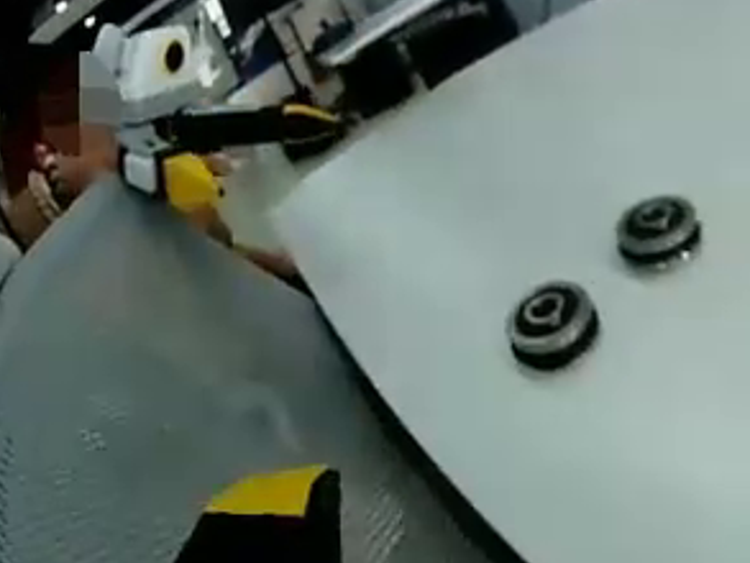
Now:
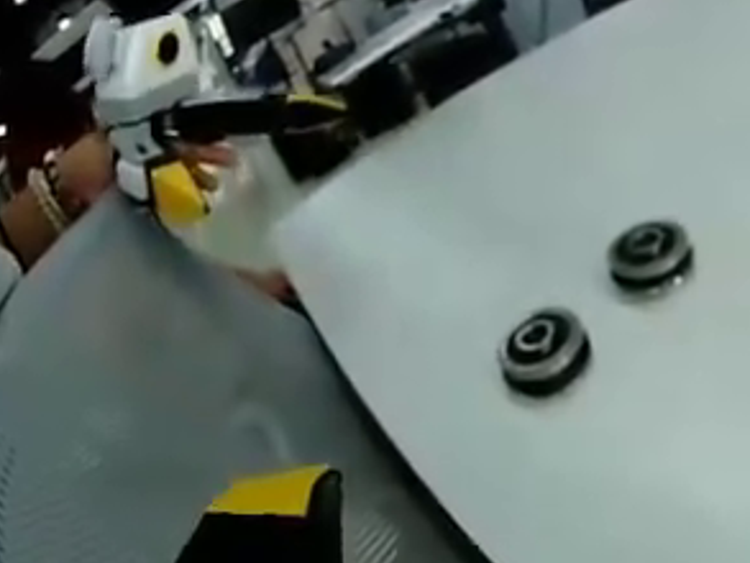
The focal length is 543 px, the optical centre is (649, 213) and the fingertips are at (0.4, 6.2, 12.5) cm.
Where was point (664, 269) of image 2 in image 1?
[672, 245]
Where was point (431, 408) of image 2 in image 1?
[437, 383]
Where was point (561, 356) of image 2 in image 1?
[570, 330]
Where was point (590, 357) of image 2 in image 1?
[599, 332]
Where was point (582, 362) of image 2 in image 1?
[590, 336]
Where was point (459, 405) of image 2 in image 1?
[466, 379]
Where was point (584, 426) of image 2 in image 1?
[593, 403]
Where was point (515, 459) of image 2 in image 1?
[523, 435]
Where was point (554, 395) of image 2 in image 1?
[562, 368]
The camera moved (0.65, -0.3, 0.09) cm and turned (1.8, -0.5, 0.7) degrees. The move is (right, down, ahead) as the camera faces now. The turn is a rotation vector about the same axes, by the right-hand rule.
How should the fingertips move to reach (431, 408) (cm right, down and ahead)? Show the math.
Same point in image 1: (437, 383)
Lens distortion: too large to triangulate
Estimated depth: about 24.2 cm
Right of the camera: about -10.8 cm
Down from the camera: about 9.7 cm
Offset = (right, down, depth) - fingertips = (-10.8, 9.7, 24.2) - (0.4, 6.2, 12.5) = (-11.2, 3.5, 11.7) cm
Would closing now pinch that exact spot? no
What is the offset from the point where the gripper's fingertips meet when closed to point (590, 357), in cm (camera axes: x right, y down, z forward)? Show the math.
Same point in image 1: (599, 332)
Lens distortion: small
With the camera's turn undone = (599, 332) rotated by (-1.8, 0.5, -0.7) degrees = (605, 350)
Shift in x = 605 - 590 = 15 px
Pixels from centre = 605 - 649 = -44 px
Depth = (focal length * move right - pixels from centre * move ahead) / shift = (543 * 0.65 - (-44) * 0.09) / 15 = (352.95 - (-3.96)) / 15 = 356.91 / 15 = 23.8 cm
Right of the camera: about -2.6 cm
Down from the camera: about 6.5 cm
Offset = (right, down, depth) - fingertips = (-2.6, 6.5, 23.8) - (0.4, 6.2, 12.5) = (-3.0, 0.3, 11.3) cm
Would closing now pinch that exact spot? no
